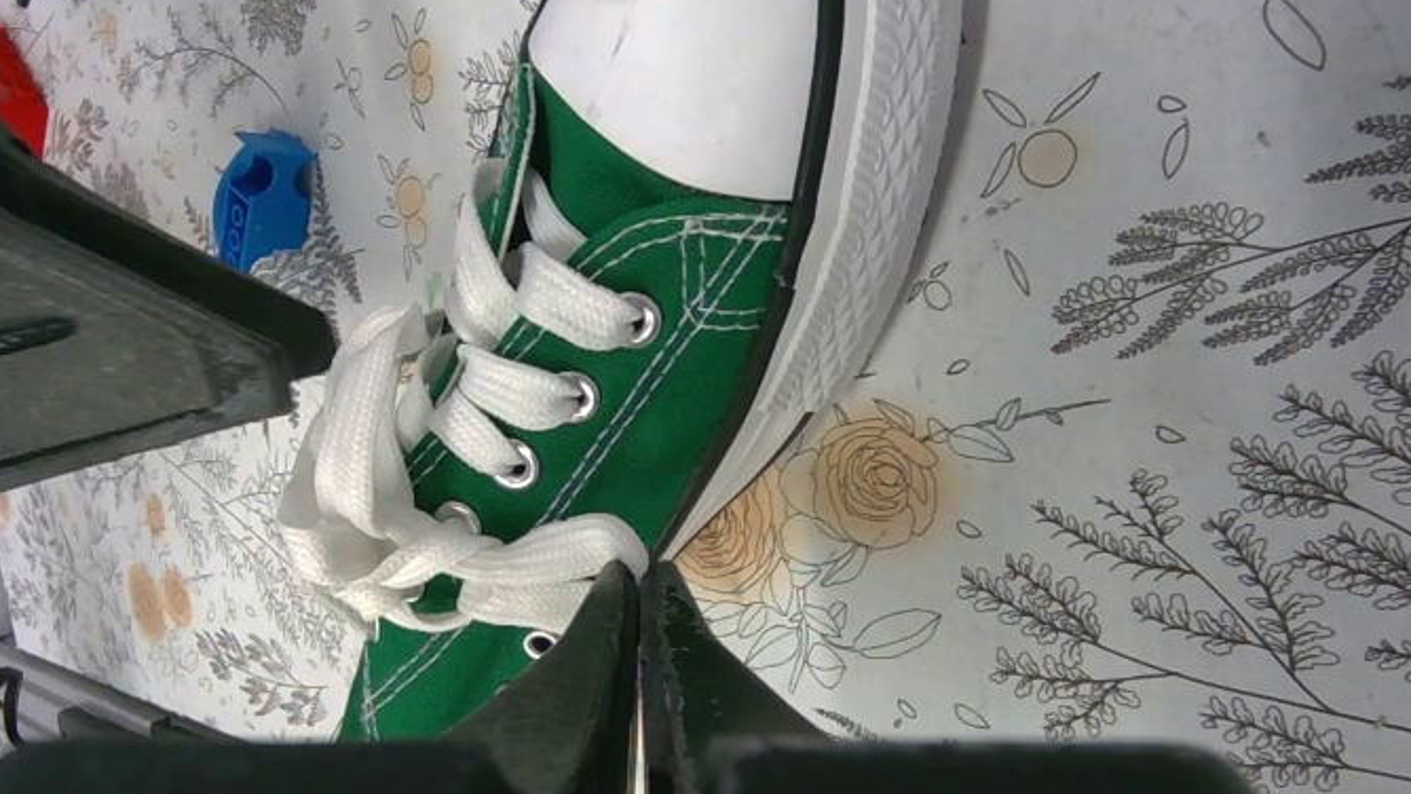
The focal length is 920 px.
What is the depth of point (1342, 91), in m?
0.12
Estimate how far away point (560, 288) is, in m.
0.14
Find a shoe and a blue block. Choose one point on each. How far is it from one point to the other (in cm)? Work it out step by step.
Shoe: pixel (554, 419), depth ≈ 15.6 cm
Blue block: pixel (267, 180), depth ≈ 28.6 cm
Gap across the image ≈ 13.2 cm
Depth gap = 28.6 - 15.6 = 13.0 cm
Total distance = √(gap across the image² + depth gap²) = √(13.2² + 13.0²) = 18.5 cm
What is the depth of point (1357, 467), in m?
0.13
